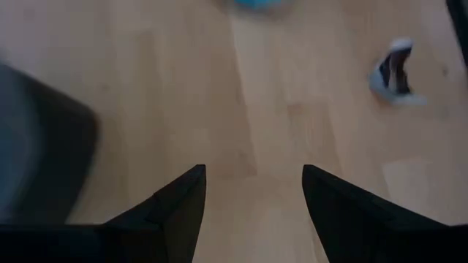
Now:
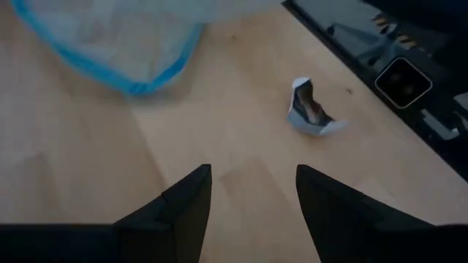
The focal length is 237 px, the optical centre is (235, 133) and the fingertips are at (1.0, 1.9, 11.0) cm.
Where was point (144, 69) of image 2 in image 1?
out of view
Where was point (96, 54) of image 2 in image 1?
out of view
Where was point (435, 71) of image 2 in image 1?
out of view
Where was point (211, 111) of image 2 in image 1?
[301, 45]
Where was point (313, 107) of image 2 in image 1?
[398, 75]
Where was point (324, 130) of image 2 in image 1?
[398, 101]
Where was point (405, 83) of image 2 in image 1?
out of view
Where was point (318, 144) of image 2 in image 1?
[387, 111]
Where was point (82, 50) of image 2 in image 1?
out of view
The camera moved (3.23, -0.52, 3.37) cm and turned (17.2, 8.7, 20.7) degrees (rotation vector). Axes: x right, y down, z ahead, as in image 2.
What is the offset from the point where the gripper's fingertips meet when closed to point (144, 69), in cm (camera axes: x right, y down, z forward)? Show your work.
Same point in image 1: out of view, so can't triangulate
Depth by eye ≈ 25.8 cm
Right of the camera ≈ -10.0 cm
Down from the camera ≈ -7.1 cm
From the fingertips = (right, down, depth) − fingertips = (-10.0, -7.1, 25.8) − (1.0, 1.9, 11.0) = (-11.0, -9.0, 14.8) cm
Between the fingers? no
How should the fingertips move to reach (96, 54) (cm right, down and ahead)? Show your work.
Same point in image 1: out of view, so can't triangulate
Depth by eye ≈ 25.5 cm
Right of the camera ≈ -15.1 cm
Down from the camera ≈ -8.6 cm
From the fingertips = (right, down, depth) − fingertips = (-15.1, -8.6, 25.5) − (1.0, 1.9, 11.0) = (-16.1, -10.5, 14.5) cm
Between the fingers? no
